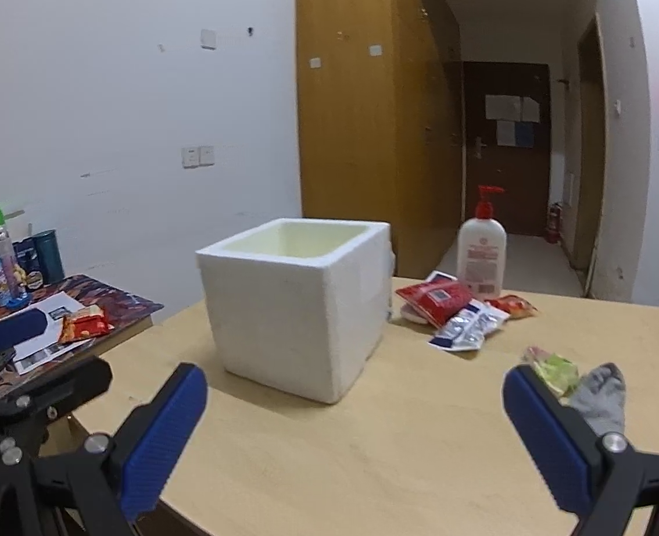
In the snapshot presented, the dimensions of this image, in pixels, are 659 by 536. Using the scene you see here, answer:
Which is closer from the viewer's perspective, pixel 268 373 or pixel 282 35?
pixel 268 373

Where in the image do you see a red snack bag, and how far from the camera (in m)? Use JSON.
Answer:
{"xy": [83, 324], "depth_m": 0.524}

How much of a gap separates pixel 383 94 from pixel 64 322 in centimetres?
169.2

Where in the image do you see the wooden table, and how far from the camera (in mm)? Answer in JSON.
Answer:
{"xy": [411, 450], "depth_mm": 296}

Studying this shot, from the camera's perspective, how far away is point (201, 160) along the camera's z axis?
4.555ft

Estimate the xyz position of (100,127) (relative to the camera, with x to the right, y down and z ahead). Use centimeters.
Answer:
(-77.8, -46.4, 95.1)

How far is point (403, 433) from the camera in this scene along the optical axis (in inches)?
12.55

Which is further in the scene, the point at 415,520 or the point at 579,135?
the point at 579,135

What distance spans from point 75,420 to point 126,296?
1.329 ft

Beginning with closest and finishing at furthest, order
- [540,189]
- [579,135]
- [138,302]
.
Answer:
[138,302], [579,135], [540,189]

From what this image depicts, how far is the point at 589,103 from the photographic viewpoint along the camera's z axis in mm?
2082

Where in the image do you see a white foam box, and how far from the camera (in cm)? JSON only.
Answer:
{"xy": [295, 302], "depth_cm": 33.9}

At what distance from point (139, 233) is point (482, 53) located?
4.025 meters

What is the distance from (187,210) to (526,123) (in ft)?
12.166

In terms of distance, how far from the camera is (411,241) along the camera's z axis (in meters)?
2.156

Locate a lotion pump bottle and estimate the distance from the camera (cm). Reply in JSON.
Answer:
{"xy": [482, 249], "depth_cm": 54.2}

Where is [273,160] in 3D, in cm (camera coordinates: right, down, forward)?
(-30.0, -56.6, 180.9)

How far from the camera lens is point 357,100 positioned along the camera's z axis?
1736 millimetres

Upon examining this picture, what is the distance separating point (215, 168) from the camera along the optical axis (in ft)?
4.813

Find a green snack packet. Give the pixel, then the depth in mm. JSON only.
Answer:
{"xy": [554, 369], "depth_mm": 341}

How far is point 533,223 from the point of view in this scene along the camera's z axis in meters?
3.667

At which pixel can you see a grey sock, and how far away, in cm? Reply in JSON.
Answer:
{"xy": [600, 398], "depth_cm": 29.4}

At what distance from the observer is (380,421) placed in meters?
0.340
